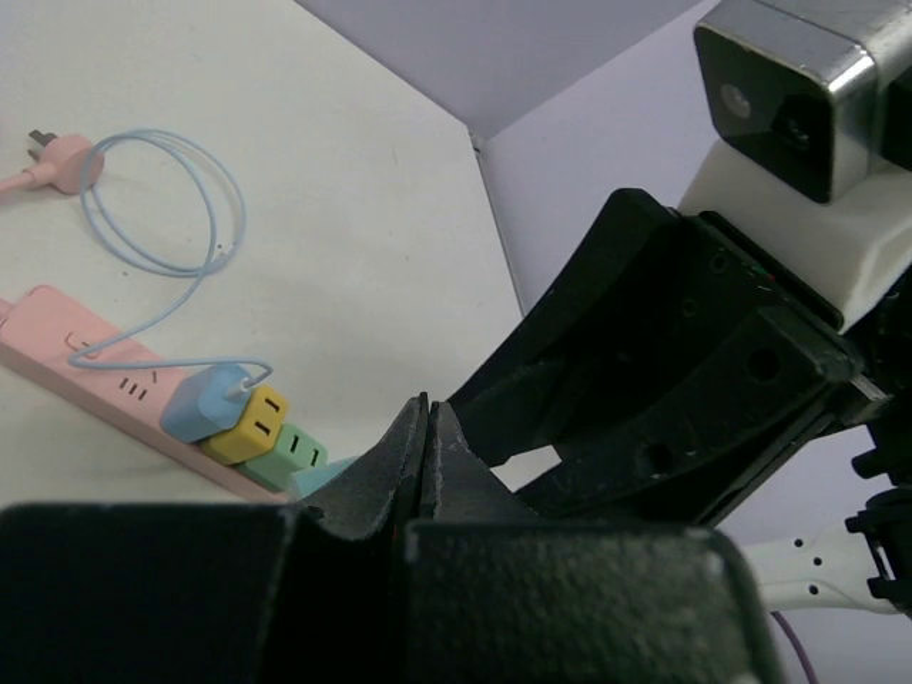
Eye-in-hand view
The power strip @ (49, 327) lies to the gripper's left.
The pink plug @ (61, 160) lies to the gripper's left.
The along-axis distance from the fingertips to the power strip works out to 121 mm.
Measured from the camera, the pink plug @ (61, 160) is 346 mm away.
